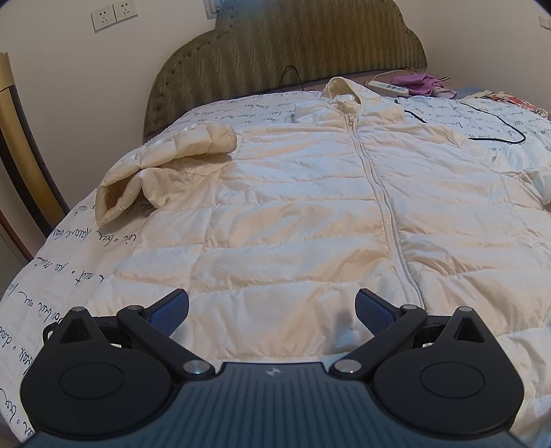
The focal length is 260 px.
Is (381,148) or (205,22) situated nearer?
(381,148)

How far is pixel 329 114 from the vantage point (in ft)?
1.492

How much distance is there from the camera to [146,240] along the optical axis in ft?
0.859

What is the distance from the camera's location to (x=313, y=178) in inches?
12.48

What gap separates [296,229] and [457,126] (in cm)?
51.4

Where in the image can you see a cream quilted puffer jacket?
[310, 214]

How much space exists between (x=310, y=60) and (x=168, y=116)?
74.6cm

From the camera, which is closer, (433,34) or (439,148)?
(439,148)

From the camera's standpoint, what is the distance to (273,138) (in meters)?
0.415

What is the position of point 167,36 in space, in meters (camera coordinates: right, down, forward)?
(-0.414, -0.751, 0.744)

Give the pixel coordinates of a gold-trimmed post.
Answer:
(21, 138)

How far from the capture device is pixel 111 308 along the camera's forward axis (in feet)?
0.632

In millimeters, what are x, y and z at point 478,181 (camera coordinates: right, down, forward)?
(286, -64, 267)

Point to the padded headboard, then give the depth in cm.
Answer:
(276, 52), 97.5 cm

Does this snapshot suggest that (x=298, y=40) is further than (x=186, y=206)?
Yes

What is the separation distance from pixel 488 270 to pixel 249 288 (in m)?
0.209

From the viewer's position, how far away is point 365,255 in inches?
8.06

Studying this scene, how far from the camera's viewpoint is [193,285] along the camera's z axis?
0.693ft

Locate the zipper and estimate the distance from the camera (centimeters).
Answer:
(382, 207), 25.9 centimeters

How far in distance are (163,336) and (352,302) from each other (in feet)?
0.455

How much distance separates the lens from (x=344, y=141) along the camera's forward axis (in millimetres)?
395
